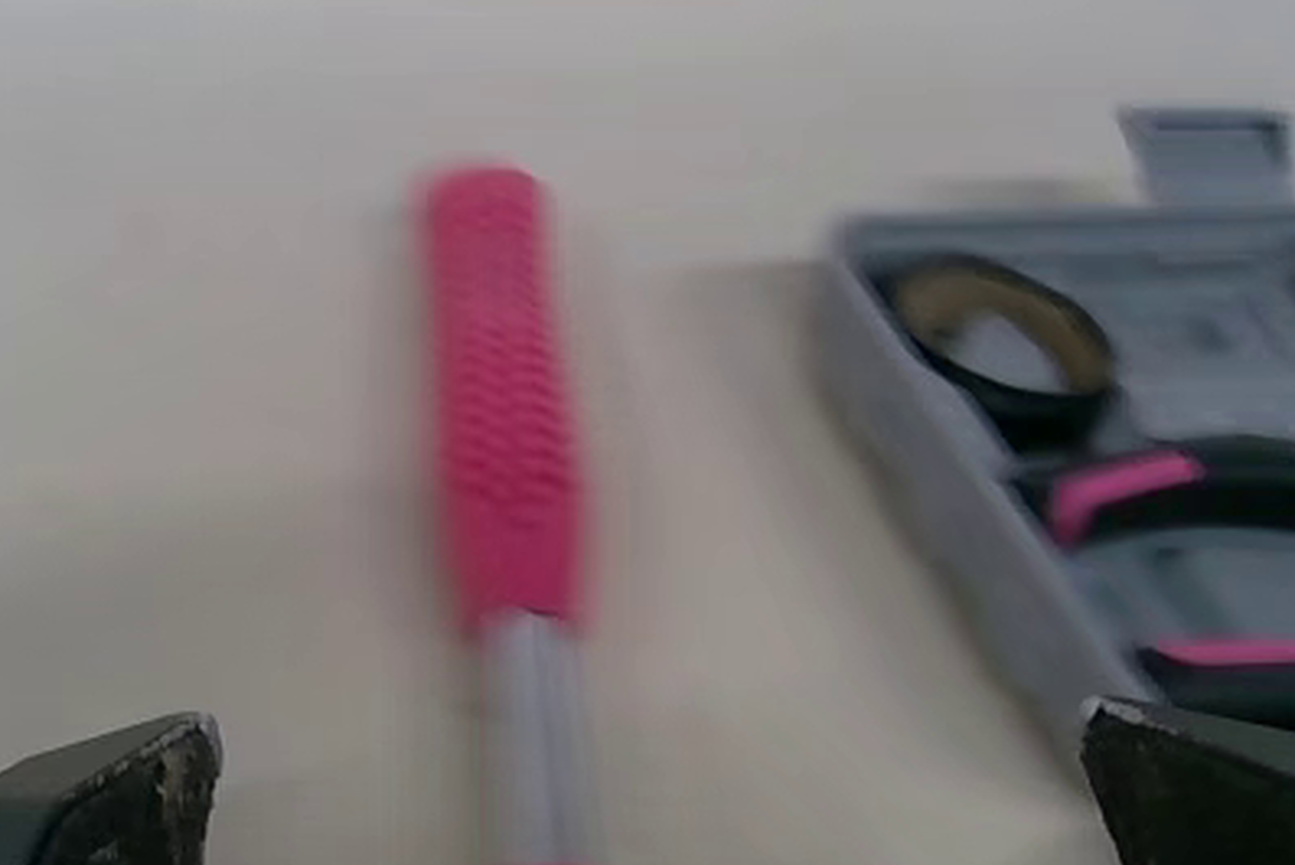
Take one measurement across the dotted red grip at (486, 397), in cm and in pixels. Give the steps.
Actual span ≈ 2.0 cm
Edges: (438, 401), (565, 391)
Span in the image = √((565 - 438)² + (401 - 391)²) = 127 px
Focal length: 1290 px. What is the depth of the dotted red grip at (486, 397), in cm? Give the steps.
Depth = focal length · actual span / span in the image = 1290 · 2.0 / 127 = 20.3 cm
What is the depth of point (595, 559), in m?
0.188
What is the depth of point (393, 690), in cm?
16.7
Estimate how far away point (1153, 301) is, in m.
0.240
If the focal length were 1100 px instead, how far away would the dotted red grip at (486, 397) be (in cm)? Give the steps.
Depth = focal length · actual span / span in the image = 1100 · 2.0 / 127 = 17.3 cm
